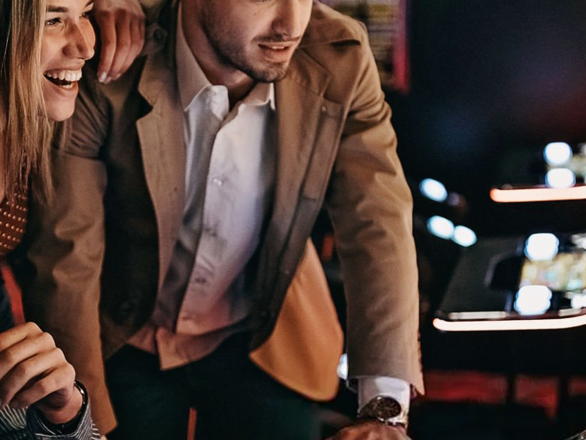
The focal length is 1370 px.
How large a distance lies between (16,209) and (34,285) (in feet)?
0.40

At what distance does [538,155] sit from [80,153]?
52.6 inches

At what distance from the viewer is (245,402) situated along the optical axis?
187 cm

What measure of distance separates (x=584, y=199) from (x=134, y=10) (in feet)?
4.04

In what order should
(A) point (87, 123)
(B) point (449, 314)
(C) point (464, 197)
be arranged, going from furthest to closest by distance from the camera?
(C) point (464, 197), (B) point (449, 314), (A) point (87, 123)

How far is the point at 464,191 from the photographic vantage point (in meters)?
2.74

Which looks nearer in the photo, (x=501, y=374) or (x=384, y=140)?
(x=384, y=140)

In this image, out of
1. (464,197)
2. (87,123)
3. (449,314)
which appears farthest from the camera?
(464,197)

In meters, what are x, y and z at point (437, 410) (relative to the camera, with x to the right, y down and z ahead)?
(0.28, 0.37, 2.71)

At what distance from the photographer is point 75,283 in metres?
1.65

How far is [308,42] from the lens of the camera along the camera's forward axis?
163 cm

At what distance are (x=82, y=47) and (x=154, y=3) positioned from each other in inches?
7.8

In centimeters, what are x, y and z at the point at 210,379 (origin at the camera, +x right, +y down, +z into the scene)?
(-11, 22, 186)

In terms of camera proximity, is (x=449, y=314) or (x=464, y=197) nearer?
(x=449, y=314)

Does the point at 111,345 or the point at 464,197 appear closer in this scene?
the point at 111,345

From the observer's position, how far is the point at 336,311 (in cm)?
191

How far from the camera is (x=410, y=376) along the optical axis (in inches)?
66.1

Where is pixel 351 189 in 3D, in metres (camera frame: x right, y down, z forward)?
(0.07, -0.04, 1.69)

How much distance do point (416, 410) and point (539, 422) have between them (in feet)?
1.14

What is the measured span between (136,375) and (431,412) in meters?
1.00

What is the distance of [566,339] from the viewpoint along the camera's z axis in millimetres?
2046

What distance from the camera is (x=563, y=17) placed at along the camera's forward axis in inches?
113

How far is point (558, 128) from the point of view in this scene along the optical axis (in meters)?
2.90
